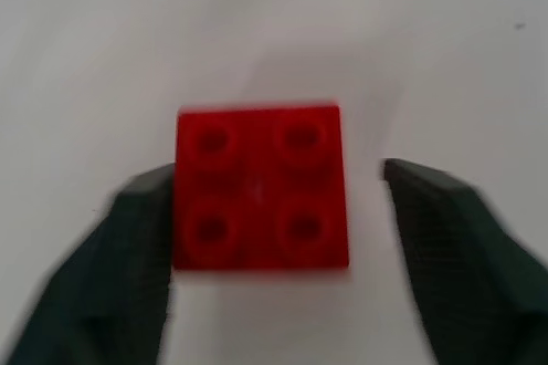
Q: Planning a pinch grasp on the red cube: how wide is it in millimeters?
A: 34 mm
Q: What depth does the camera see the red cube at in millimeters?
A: 88 mm
